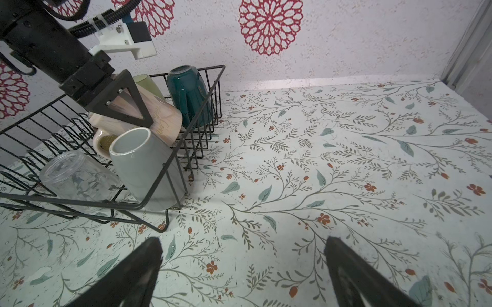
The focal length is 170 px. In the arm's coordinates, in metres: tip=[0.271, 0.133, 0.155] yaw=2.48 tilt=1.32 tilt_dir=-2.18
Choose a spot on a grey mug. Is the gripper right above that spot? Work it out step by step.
Grey mug: pixel (143, 170)
Going straight down, the gripper lands at: (269, 302)
Error right in the picture ≈ -0.134 m
Error up in the picture ≈ 0.111 m
Picture right, in the arm's axes = (cos(yaw), sin(yaw)) = (cos(2.48), sin(2.48)) = (-0.789, 0.614)
Picture up, in the arm's axes = (-sin(yaw), cos(yaw)) = (-0.614, -0.789)
Move = error right × picture right + error up × picture up = -0.134 × (-0.789, 0.614) + 0.111 × (-0.614, -0.789) = (0.038, -0.170) m
New position = tip + move = (0.271, 0.133) + (0.038, -0.170) = (0.309, -0.037) m
Length of the move = √(0.038² + (-0.170)²) = 0.174 m
Lined up (within 0.02 m)? 0.174 ≥ 0.02, so no
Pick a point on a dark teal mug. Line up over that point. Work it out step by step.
Dark teal mug: pixel (191, 92)
Going straight down, the gripper lands at: (269, 302)
Error right in the picture ≈ -0.113 m
Error up in the picture ≈ 0.303 m
Picture right, in the arm's axes = (cos(yaw), sin(yaw)) = (cos(2.48), sin(2.48)) = (-0.789, 0.614)
Picture up, in the arm's axes = (-sin(yaw), cos(yaw)) = (-0.614, -0.789)
Move = error right × picture right + error up × picture up = -0.113 × (-0.789, 0.614) + 0.303 × (-0.614, -0.789) = (-0.097, -0.308) m
New position = tip + move = (0.271, 0.133) + (-0.097, -0.308) = (0.174, -0.175) m
Length of the move = √((-0.097)² + (-0.308)²) = 0.323 m
Lined up before the move (within 0.02 m)? 0.323 ≥ 0.02, so no
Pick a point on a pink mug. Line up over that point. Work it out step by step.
Pink mug: pixel (164, 124)
Going straight down, the gripper lands at: (269, 302)
Error right in the picture ≈ -0.133 m
Error up in the picture ≈ 0.195 m
Picture right, in the arm's axes = (cos(yaw), sin(yaw)) = (cos(2.48), sin(2.48)) = (-0.789, 0.614)
Picture up, in the arm's axes = (-sin(yaw), cos(yaw)) = (-0.614, -0.789)
Move = error right × picture right + error up × picture up = -0.133 × (-0.789, 0.614) + 0.195 × (-0.614, -0.789) = (-0.015, -0.236) m
New position = tip + move = (0.271, 0.133) + (-0.015, -0.236) = (0.256, -0.103) m
Length of the move = √((-0.015)² + (-0.236)²) = 0.236 m
Lined up before the move (within 0.02 m)? 0.236 ≥ 0.02, so no
